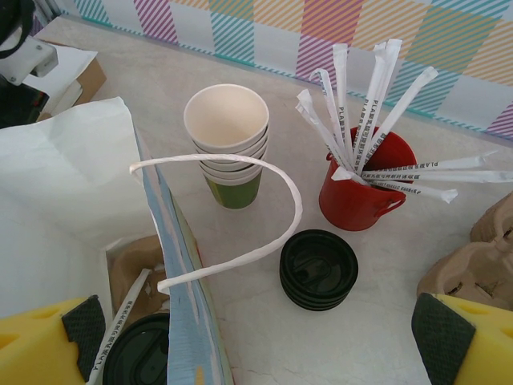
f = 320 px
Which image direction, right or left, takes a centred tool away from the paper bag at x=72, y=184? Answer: Right
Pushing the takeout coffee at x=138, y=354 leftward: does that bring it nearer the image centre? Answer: No
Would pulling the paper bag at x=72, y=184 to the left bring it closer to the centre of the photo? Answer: No
